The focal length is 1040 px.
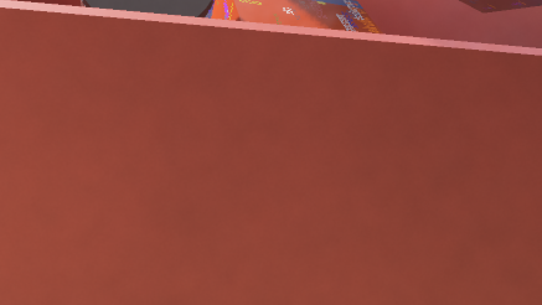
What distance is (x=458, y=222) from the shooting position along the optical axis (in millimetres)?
332

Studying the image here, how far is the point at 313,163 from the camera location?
0.318 meters

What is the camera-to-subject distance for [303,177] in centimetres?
31.9

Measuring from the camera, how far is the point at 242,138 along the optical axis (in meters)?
0.312

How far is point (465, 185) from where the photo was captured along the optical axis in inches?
12.90
